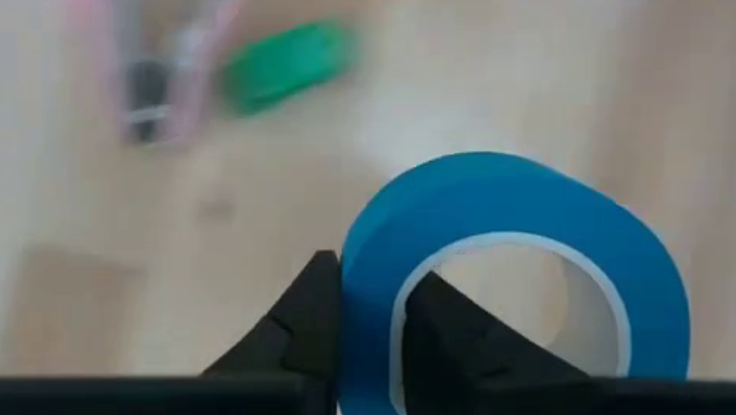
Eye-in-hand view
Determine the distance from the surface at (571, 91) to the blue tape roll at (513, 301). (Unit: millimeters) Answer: about 77 millimeters
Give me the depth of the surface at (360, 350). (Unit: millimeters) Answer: about 87 millimeters
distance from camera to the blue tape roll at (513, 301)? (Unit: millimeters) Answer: about 188 millimeters
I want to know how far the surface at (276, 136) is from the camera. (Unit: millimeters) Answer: about 165 millimeters
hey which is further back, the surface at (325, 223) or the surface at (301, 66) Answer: the surface at (325, 223)
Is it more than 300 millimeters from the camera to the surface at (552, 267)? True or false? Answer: false
